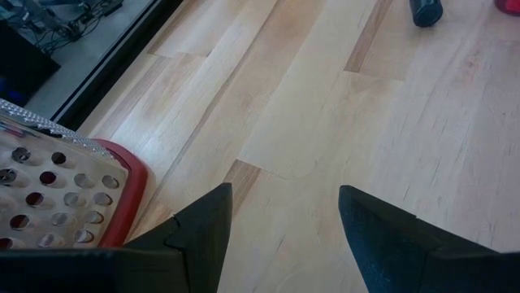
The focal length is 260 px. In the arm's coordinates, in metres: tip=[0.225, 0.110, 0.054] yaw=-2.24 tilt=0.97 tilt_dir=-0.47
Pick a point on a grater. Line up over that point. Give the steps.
Grater: pixel (56, 191)
Going straight down, the gripper lands at: (306, 232)
Error right in the picture ~ -0.137 m
Error up in the picture ~ 0.019 m
Picture right, in the arm's axes = (cos(yaw), sin(yaw)) = (cos(-2.24), sin(-2.24)) = (-0.620, -0.784)
Picture up, in the arm's axes = (-sin(yaw), cos(yaw)) = (0.784, -0.620)
Move = error right * picture right + error up * picture up = -0.137 * (-0.620, -0.784) + 0.019 * (0.784, -0.620) = (0.100, 0.096) m
New position = tip + move = (0.225, 0.110) + (0.100, 0.096) = (0.325, 0.206) m
Length of the move = sqrt(0.100**2 + 0.096**2) = 0.139 m
Lined up to begin with (within 0.02 m)? 0.139 >= 0.02, so no
